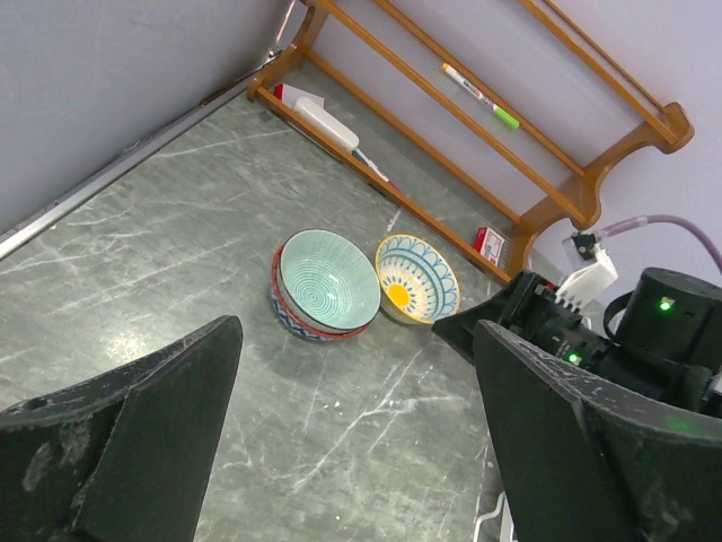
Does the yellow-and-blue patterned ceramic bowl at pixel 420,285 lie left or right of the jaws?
right

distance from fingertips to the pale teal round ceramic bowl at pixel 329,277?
~0.31 m

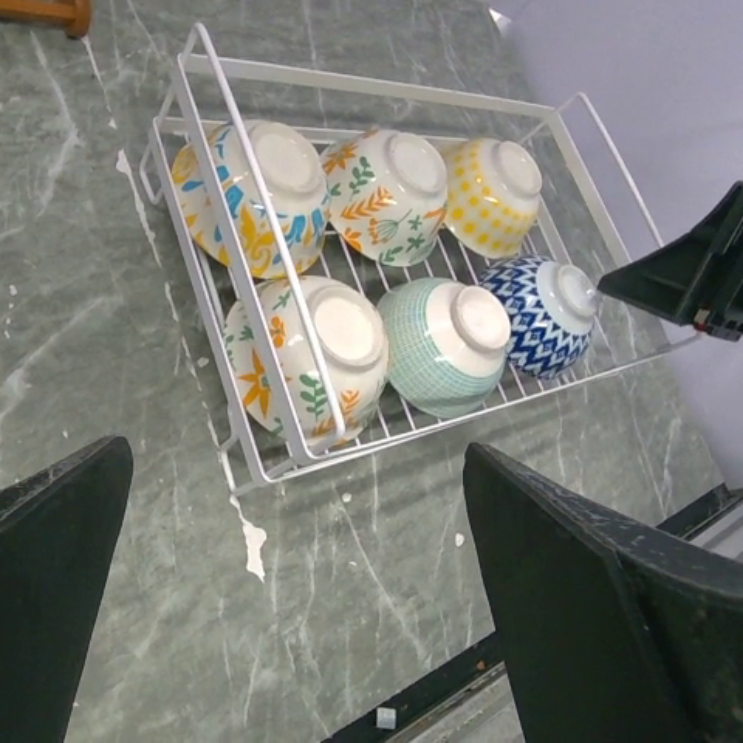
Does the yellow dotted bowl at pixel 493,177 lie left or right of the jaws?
right

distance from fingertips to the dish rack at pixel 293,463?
~0.18 m

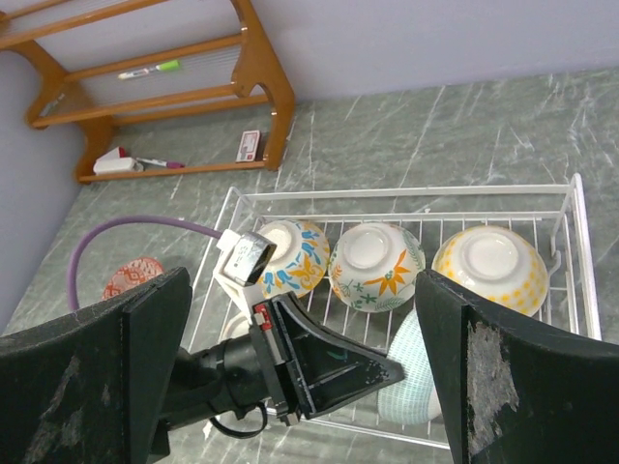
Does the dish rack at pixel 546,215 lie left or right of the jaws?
right

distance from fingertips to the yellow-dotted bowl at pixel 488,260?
~0.30 m

